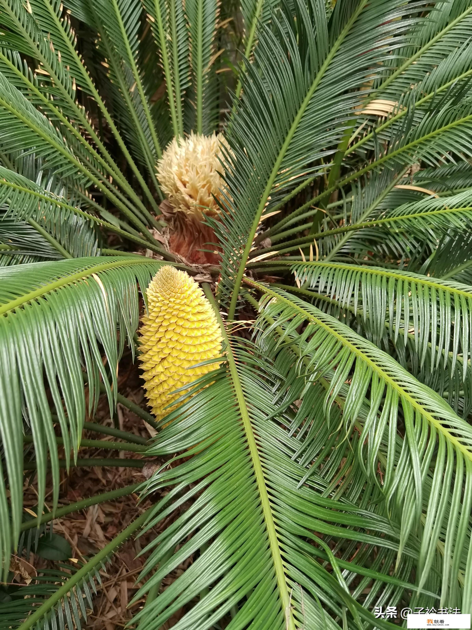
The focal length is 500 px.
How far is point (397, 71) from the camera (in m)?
1.385
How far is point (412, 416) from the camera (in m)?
0.745
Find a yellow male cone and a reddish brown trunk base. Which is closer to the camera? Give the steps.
Yellow male cone: at (175, 337), depth ≈ 97.2 cm
Reddish brown trunk base: at (192, 240), depth ≈ 139.0 cm
Depths: 97.2 < 139.0
Closer to the camera: yellow male cone
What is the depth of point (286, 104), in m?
0.995
